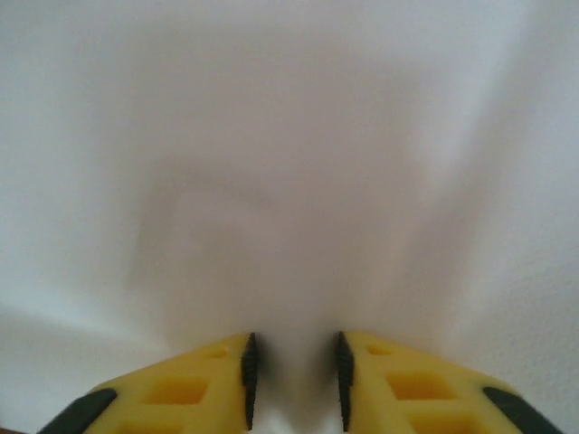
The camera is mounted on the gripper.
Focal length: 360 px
Query: Give me the range from the camera to the spot at pixel (486, 333). (in mm) No need to be exact. Number only.
Result: 85
Query: How far back from the lens is the spot at pixel (350, 316) in mm? No need to be exact. Number only.
Result: 89
Query: How far away does the spot at pixel (461, 121) sit from the point where this was shot in mm? No need to be exact. Number only.
Result: 81
Query: What's the camera depth reading for the spot at pixel (327, 298) in mm? No need to be exact. Number only.
Result: 89
Query: Calculate the distance from the spot at pixel (514, 220) to the spot at pixel (473, 287). (in mm) No need to be exact. Number only.
Result: 18
Query: Compute the depth of the spot at pixel (514, 220) in camera coordinates. (in mm) No need to be exact. Number only.
Result: 82
Query: what is distance of the spot at pixel (270, 24) to the camera
(in mm) No need to be exact. Number only.
Result: 84
